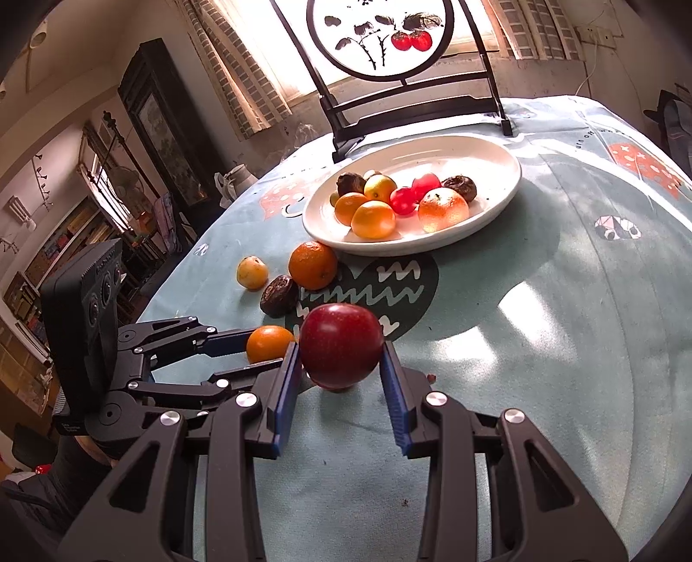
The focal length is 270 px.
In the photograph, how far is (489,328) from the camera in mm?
152

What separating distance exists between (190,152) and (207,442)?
5.719 feet

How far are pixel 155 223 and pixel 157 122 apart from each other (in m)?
1.39

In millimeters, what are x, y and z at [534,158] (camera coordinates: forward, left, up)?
(252, -249, 161)

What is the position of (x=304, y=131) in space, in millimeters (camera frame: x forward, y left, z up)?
(1104, 181, 709)

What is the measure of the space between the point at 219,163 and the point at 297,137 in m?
0.68

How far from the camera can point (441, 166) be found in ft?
1.05

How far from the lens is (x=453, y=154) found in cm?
31.9

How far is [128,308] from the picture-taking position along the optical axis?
9.180 feet

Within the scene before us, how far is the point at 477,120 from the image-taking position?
425mm

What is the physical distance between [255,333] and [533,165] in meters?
0.35

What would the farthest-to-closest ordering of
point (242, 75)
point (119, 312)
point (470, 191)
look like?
point (119, 312)
point (242, 75)
point (470, 191)

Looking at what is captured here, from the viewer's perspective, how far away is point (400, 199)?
255 mm

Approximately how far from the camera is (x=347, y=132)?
521 millimetres

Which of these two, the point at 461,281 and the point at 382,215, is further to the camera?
the point at 382,215

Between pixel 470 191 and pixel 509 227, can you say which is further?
pixel 470 191

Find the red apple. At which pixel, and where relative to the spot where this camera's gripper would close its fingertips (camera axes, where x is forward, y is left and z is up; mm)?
[341,346], offset (-26, 2, 11)

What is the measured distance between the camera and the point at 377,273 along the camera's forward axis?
235 mm
